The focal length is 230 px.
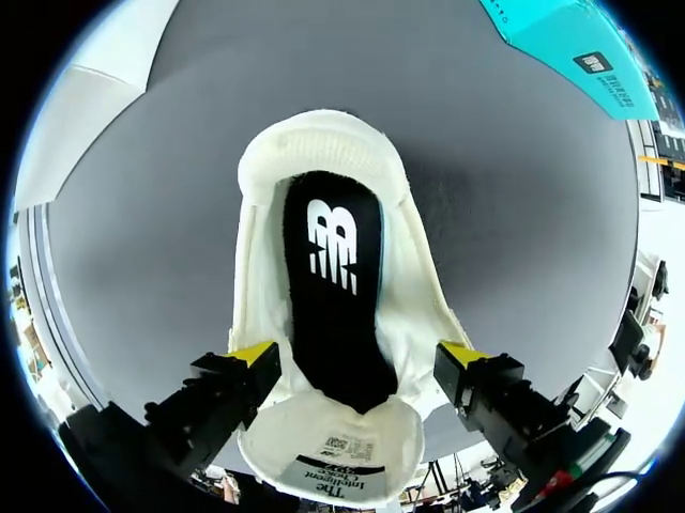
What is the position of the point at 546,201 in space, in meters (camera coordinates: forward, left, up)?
(0.177, -0.208, 0.068)

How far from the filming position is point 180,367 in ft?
0.624

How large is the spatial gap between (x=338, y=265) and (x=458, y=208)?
0.111 metres

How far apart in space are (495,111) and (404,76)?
0.305 feet

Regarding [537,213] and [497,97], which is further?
[537,213]

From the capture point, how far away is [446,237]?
17.7 cm

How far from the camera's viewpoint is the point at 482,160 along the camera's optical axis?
0.527 feet

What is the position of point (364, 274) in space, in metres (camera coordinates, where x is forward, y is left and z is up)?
(0.141, -0.004, -0.007)

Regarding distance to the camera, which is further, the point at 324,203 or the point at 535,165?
the point at 535,165

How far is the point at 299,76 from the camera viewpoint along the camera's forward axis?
0.127 metres

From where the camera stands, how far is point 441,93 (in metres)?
0.141

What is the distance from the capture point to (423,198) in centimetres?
16.6

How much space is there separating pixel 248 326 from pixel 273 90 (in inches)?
6.70

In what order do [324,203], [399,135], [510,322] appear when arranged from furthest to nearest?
[510,322] > [399,135] > [324,203]

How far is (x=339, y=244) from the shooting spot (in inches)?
5.32

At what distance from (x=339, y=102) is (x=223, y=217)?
12.8cm

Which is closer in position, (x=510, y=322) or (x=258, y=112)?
(x=258, y=112)

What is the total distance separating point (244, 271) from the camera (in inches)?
3.51

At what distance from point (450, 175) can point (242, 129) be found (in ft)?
0.558

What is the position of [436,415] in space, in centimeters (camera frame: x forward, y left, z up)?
(24.8, -10.8, -21.3)

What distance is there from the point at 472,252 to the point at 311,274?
139mm

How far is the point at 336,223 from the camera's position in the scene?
0.128 meters

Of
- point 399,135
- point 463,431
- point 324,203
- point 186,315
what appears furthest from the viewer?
point 463,431
